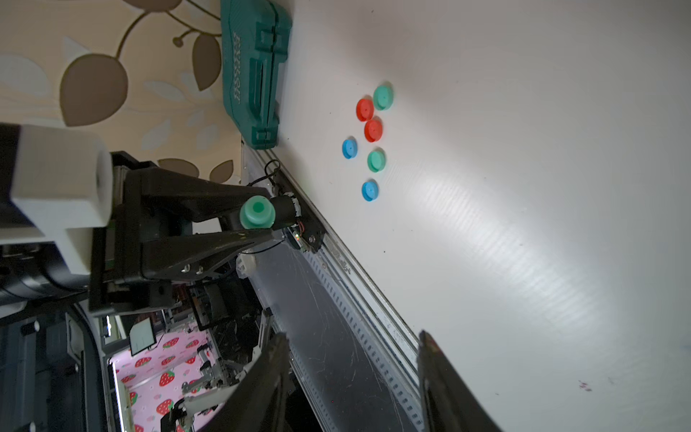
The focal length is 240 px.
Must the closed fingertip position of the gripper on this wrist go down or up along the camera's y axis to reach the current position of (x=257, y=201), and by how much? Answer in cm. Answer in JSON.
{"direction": "up", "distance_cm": 5.8}

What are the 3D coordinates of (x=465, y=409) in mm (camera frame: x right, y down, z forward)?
(29, 47, 62)

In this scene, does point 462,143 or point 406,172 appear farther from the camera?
point 406,172

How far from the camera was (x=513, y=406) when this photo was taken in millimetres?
255

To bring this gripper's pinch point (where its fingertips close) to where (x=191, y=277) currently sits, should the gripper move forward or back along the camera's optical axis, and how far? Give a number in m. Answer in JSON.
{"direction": "forward", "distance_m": 0.119}

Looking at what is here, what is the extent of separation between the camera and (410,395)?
1.196 feet

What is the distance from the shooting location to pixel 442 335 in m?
0.30

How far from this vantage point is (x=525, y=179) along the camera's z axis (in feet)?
0.66

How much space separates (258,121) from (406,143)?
309 mm

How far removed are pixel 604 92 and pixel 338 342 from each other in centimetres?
50.6

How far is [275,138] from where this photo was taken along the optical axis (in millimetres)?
487

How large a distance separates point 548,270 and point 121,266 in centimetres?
32.8

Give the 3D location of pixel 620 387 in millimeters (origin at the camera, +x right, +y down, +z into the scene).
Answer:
(208, 128, 187)

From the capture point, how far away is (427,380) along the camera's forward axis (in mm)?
75

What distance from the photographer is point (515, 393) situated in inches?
9.81

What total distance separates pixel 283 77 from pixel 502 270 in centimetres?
42.0

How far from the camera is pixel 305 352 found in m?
0.64

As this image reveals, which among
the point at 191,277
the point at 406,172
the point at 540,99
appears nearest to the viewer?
the point at 540,99

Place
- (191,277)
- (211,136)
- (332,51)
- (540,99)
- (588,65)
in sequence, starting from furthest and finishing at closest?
(211,136), (332,51), (191,277), (540,99), (588,65)

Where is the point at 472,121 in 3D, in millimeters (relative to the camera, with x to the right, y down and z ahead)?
(110, -76, 220)

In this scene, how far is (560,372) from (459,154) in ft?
0.67

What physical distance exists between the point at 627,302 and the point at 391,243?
8.29 inches

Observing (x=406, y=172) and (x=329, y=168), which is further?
(x=329, y=168)

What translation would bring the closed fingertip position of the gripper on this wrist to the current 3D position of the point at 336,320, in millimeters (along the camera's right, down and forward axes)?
(-30, 152, 387)

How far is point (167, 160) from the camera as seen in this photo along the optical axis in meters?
0.60

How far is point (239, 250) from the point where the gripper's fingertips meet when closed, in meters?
0.16

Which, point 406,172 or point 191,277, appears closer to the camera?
point 191,277
